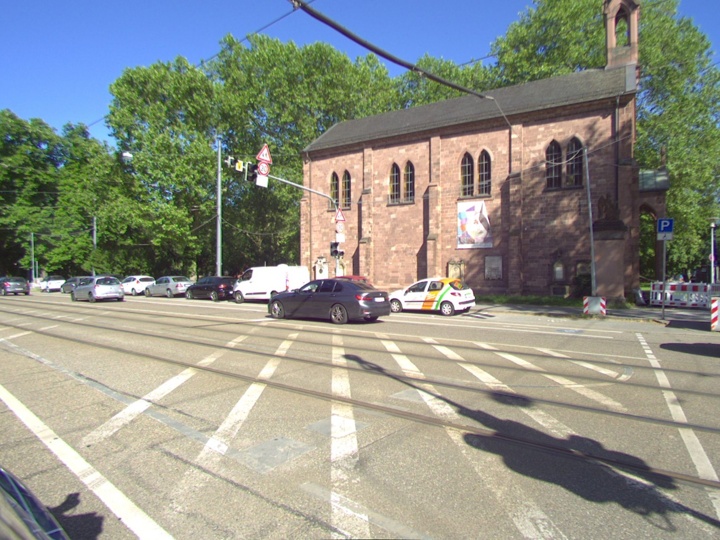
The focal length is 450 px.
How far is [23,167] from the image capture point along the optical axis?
50.6 metres

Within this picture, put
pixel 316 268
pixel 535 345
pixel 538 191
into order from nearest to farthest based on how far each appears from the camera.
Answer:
pixel 535 345, pixel 538 191, pixel 316 268

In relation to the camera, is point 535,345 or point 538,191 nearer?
point 535,345

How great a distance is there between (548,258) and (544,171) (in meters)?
4.29

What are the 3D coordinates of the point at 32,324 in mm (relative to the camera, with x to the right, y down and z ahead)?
(-10932, 1760, 15338)

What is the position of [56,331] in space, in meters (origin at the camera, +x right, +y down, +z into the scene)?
(-8.57, 1.70, 12.94)

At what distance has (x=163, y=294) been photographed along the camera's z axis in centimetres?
3068

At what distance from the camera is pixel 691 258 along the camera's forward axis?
4433cm

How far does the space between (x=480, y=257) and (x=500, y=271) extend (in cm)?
136

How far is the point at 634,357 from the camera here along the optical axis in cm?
813

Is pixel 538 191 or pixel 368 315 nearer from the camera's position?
pixel 368 315

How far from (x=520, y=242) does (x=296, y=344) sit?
16102mm

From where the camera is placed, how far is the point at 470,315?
59.5 ft

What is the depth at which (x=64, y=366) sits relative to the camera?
25.8ft

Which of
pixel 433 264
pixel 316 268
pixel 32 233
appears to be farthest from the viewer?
pixel 32 233

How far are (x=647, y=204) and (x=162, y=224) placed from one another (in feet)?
118

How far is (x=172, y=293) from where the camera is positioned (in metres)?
30.1

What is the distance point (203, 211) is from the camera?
41.7m

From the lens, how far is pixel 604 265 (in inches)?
732

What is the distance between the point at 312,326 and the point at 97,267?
145 feet

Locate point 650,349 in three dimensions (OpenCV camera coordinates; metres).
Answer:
(6.14, 1.64, 9.31)

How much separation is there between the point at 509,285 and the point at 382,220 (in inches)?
339

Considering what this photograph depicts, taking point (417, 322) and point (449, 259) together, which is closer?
point (417, 322)
